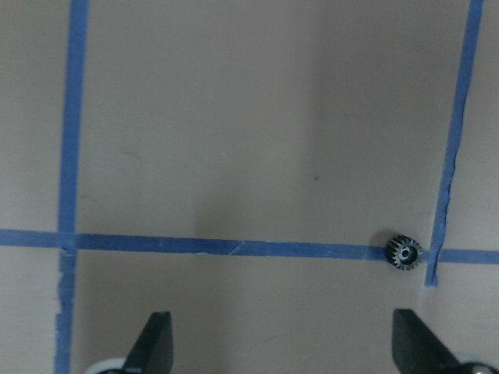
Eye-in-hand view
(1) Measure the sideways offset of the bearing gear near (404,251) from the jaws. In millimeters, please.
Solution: 82 mm right
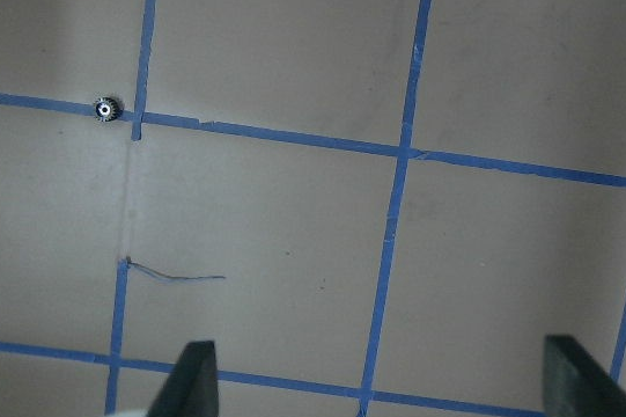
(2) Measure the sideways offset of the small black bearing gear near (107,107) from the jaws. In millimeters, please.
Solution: 222 mm left
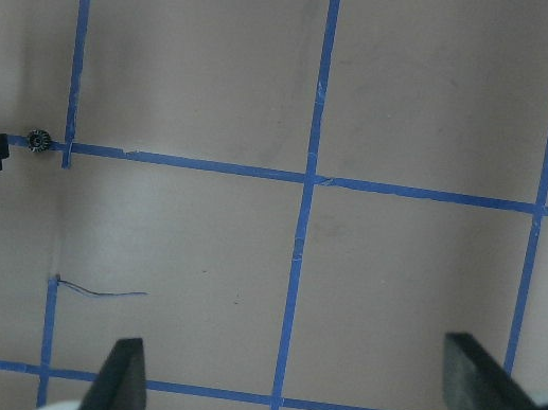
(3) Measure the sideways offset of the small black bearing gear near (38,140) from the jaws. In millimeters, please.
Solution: 230 mm left
